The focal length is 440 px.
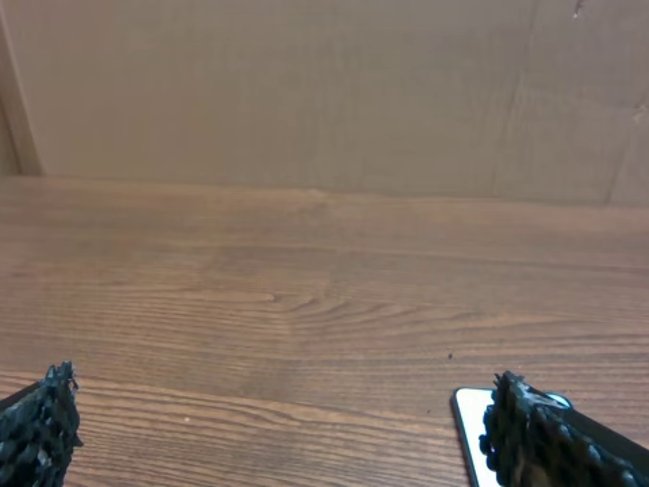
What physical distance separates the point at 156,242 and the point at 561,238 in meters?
0.458

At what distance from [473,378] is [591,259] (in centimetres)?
24.1

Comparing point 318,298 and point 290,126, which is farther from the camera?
point 290,126

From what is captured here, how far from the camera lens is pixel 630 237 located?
523 mm

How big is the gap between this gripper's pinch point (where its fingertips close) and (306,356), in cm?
25.1

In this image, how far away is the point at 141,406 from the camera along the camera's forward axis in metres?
0.291

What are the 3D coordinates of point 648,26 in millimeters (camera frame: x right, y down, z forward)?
(354, -238, 511)

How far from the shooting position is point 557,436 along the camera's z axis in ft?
0.252

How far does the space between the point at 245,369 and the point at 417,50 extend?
1.389 feet

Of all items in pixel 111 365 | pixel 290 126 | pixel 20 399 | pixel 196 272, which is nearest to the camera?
pixel 20 399

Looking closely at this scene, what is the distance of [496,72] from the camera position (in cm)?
54.2

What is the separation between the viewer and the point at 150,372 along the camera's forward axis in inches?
12.53

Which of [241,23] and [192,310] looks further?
[241,23]

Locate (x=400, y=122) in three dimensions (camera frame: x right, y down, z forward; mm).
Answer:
(97, -156, 577)

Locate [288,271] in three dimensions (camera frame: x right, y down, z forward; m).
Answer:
(-0.037, 0.028, 0.442)

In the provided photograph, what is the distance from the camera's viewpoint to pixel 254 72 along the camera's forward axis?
560mm

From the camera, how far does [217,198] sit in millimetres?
595

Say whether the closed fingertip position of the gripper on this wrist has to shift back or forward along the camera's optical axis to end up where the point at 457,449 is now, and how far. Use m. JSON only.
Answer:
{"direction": "forward", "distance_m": 0.181}

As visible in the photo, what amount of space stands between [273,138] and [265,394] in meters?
0.385

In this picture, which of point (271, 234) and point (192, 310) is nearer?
point (192, 310)

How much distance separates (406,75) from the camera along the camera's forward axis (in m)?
0.549

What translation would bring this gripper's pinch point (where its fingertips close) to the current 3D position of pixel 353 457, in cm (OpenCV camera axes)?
(2.6, 9.6, 17.2)

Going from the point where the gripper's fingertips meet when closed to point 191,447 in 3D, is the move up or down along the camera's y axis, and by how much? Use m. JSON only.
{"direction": "down", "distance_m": 0.093}

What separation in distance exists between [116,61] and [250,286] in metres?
0.379

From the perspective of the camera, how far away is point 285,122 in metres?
0.587

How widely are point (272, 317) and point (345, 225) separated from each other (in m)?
0.191

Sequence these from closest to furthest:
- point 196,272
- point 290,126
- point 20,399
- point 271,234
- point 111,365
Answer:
point 20,399 → point 111,365 → point 196,272 → point 271,234 → point 290,126
